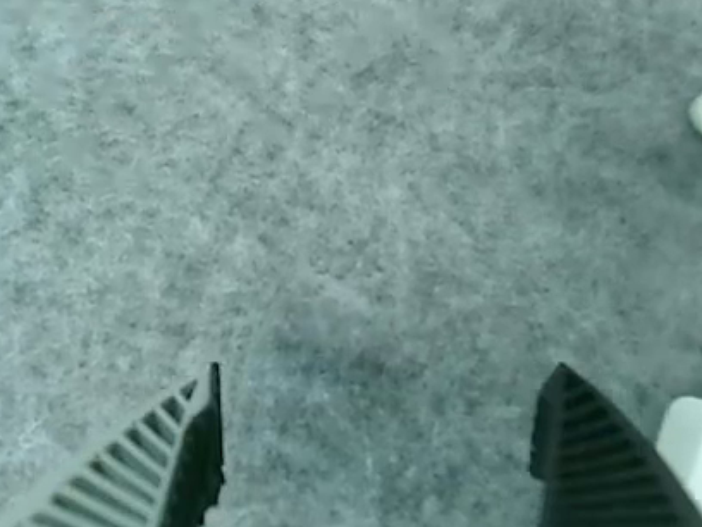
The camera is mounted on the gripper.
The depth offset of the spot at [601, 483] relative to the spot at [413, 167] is -2.6 inches.
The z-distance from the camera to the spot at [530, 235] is 6.4 inches.
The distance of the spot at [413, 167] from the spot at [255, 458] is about 2.6 inches.
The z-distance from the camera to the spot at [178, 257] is 6.2 inches.
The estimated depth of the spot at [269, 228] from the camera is 6.2 inches.
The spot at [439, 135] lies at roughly 6.5 inches from the camera.
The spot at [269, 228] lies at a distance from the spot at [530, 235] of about 2.1 inches.
